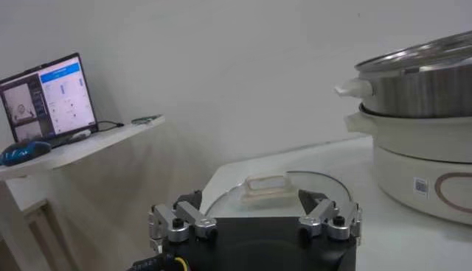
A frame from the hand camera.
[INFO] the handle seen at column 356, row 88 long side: 0.05 m
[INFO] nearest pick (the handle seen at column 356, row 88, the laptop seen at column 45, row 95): the handle
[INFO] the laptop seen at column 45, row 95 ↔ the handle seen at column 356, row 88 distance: 0.92 m
